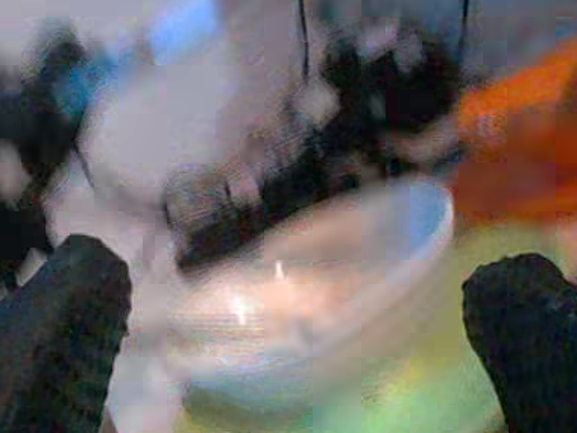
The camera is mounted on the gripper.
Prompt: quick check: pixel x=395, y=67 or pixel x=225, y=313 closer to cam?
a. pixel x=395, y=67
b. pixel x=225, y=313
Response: b

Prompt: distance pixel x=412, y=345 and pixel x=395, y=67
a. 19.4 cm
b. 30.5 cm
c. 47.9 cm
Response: c

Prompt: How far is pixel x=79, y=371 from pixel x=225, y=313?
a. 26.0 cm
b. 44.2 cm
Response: a

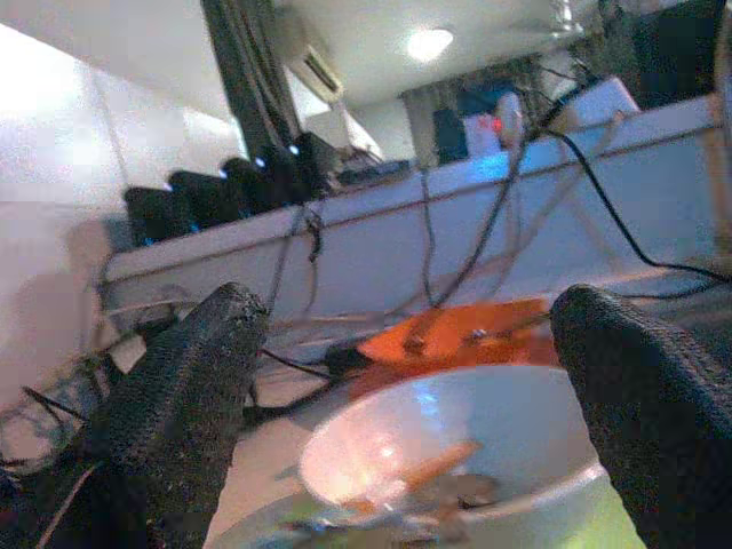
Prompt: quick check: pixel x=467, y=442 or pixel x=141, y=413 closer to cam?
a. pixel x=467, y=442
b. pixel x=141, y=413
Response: b

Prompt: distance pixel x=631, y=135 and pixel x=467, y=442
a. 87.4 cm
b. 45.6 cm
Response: b

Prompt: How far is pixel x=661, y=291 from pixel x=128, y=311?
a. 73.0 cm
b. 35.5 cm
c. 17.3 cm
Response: a

